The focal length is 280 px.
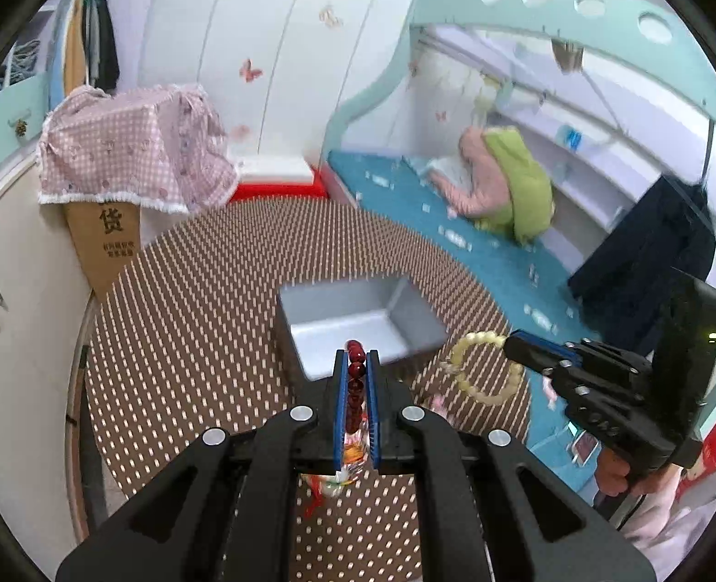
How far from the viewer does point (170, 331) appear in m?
0.251

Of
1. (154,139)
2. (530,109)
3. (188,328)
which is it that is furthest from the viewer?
(530,109)

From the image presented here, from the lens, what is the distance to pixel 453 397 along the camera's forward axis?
288mm

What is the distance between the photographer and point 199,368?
23.8 centimetres

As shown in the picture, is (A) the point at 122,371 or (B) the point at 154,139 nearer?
(A) the point at 122,371

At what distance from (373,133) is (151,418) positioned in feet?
5.770

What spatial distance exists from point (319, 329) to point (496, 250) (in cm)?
116.8

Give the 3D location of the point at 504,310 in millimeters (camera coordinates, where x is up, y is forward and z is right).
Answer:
(-70, 901, 517)

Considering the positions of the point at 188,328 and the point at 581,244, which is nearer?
the point at 188,328

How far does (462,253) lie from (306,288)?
97.1 cm

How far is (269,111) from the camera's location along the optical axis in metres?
1.240

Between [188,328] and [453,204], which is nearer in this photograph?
[188,328]

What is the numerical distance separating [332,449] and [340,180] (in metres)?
1.402

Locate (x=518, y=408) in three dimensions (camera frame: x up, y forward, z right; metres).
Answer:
(-0.150, 0.294, 0.205)

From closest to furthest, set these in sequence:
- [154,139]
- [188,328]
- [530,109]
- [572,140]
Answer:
[188,328]
[154,139]
[572,140]
[530,109]

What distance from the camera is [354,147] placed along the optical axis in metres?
1.575

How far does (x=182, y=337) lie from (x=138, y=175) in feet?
2.376

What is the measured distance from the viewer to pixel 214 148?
3.464 ft

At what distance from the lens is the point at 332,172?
141.2 cm

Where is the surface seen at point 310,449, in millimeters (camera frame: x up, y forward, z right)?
(-41, 64, -12)

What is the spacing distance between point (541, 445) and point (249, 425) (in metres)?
0.729

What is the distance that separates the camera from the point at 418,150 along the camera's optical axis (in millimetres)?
1717

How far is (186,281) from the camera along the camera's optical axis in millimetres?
303
